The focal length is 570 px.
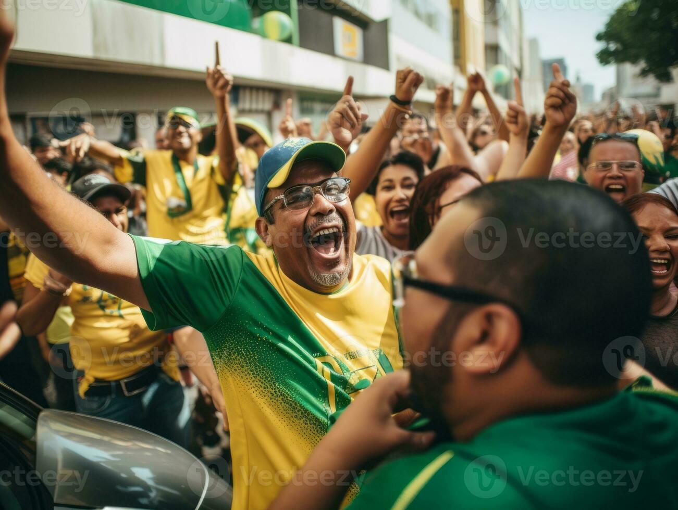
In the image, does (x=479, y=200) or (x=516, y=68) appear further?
(x=516, y=68)

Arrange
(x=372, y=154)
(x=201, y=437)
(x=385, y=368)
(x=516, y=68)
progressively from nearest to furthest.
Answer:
(x=385, y=368)
(x=372, y=154)
(x=201, y=437)
(x=516, y=68)

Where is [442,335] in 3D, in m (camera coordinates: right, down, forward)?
(0.17, 0.13, 0.92)

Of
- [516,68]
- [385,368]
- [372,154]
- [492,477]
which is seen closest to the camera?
[492,477]

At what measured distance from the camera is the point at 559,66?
2.99 meters

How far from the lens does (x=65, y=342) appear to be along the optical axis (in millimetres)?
3846

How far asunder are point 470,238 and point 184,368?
460 cm

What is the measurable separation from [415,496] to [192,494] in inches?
62.0

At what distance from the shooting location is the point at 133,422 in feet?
10.5

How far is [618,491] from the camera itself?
0.78 metres

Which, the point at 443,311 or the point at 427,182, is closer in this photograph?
the point at 443,311

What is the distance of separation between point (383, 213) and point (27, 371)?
2.31 meters

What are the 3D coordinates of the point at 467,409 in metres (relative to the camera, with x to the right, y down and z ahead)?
(0.20, 0.25, 0.91)

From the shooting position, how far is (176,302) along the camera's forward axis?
1586 millimetres

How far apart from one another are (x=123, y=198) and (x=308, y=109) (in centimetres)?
1818

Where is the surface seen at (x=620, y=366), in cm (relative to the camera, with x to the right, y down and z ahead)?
(50, 20, 101)

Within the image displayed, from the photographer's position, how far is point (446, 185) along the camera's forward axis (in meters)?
2.96

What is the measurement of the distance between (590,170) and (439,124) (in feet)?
4.06

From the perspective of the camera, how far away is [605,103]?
470 inches

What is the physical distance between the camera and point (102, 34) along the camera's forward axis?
1029 centimetres

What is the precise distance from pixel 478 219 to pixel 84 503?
1.69 m

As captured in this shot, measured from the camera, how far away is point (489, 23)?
1876 inches

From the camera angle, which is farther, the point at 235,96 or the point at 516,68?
the point at 516,68
